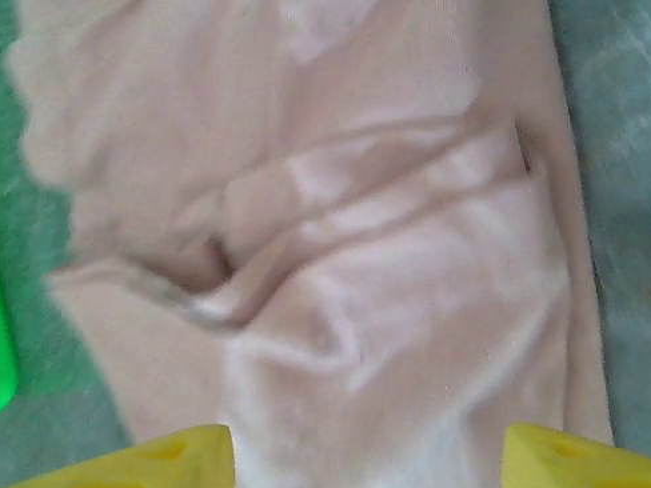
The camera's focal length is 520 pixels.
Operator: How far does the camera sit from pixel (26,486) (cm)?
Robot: approximately 7.2 cm
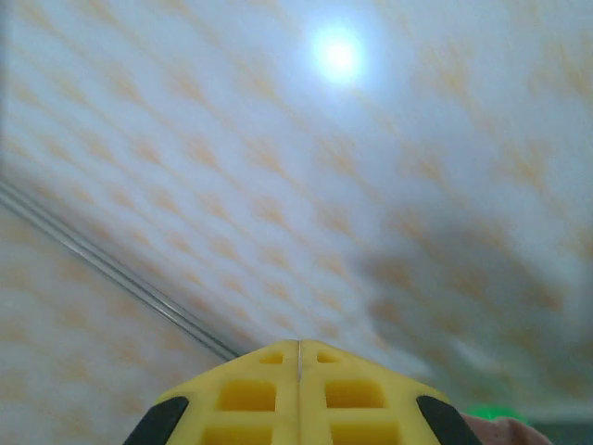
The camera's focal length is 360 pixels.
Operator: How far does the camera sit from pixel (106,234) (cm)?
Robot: approximately 70.6 cm
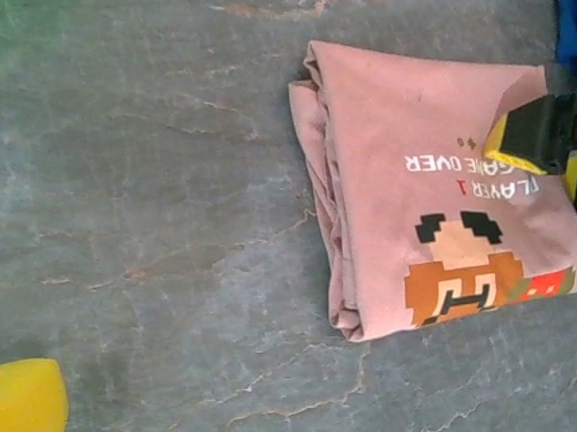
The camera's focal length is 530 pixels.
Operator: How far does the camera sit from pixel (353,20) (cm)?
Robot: approximately 44.0 cm
